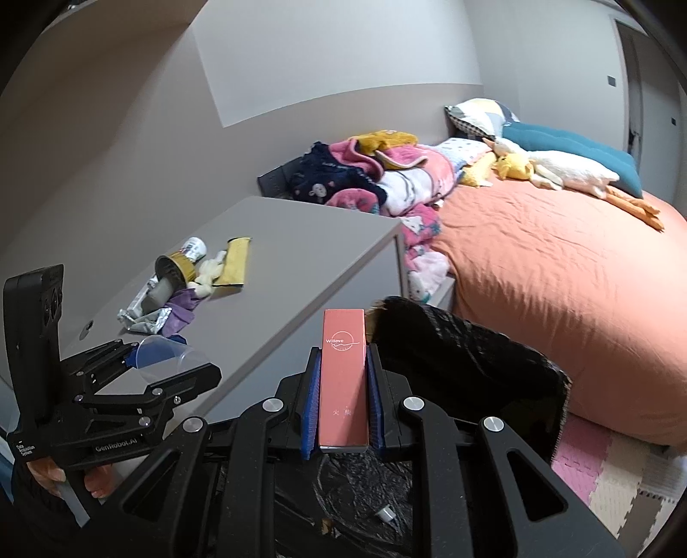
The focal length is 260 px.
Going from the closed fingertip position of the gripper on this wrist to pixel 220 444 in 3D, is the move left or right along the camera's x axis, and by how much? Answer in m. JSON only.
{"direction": "left", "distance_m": 0.037}

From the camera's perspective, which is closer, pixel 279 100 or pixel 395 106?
pixel 279 100

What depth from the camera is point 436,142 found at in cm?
138.0

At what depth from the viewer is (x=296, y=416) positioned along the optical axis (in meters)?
0.074

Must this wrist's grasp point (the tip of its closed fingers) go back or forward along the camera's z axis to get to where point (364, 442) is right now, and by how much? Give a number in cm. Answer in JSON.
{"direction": "back", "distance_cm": 4.6}

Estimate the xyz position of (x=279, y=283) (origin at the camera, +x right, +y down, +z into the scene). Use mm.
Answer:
(-87, -6, 346)

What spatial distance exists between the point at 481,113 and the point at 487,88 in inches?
41.97

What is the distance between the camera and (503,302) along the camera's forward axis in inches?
25.43

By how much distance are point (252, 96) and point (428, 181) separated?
62.5cm

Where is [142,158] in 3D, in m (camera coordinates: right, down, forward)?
(-0.477, -0.306, 0.425)

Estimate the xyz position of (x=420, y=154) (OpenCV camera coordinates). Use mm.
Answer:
(263, -467, 807)

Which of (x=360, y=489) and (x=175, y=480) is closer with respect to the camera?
(x=175, y=480)

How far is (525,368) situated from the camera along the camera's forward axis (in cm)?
26.8

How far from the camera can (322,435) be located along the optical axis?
85 mm

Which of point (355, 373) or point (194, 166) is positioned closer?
point (355, 373)

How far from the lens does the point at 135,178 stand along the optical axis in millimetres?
434

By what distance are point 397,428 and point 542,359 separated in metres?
0.297

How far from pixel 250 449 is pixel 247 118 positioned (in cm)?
77.8

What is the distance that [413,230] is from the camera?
27.80 inches

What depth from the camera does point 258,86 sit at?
0.558 meters

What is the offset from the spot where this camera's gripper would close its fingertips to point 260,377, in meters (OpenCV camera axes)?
(-0.099, 0.067, 0.155)

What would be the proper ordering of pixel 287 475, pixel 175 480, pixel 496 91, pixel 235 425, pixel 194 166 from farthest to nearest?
pixel 496 91 → pixel 194 166 → pixel 287 475 → pixel 235 425 → pixel 175 480

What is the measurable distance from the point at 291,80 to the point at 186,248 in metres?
0.613

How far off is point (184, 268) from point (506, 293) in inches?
29.84

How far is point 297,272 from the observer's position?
0.356 metres

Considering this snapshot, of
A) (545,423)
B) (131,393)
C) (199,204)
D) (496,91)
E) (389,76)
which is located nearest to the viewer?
(545,423)

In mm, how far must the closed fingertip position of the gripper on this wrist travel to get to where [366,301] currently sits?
274
